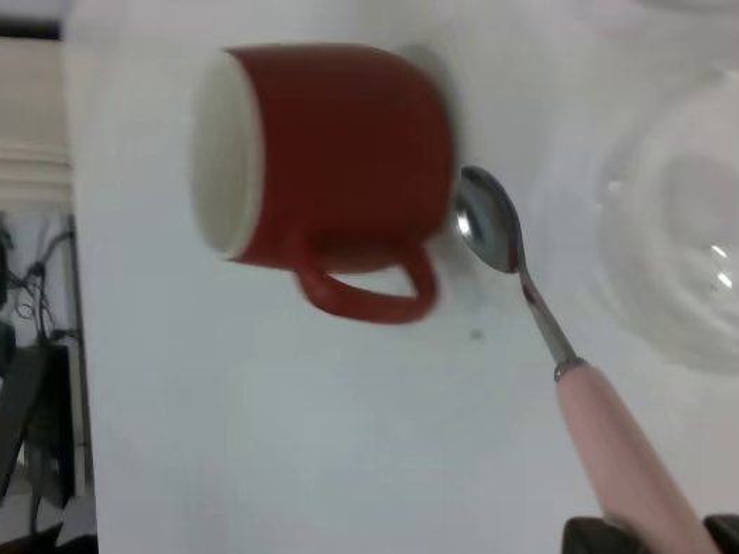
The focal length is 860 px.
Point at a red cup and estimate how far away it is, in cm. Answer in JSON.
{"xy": [320, 141], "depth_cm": 31.4}
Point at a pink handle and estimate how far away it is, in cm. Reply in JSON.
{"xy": [638, 492], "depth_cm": 12.0}
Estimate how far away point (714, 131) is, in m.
0.25
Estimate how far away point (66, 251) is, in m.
1.35
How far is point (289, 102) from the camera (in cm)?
31.1
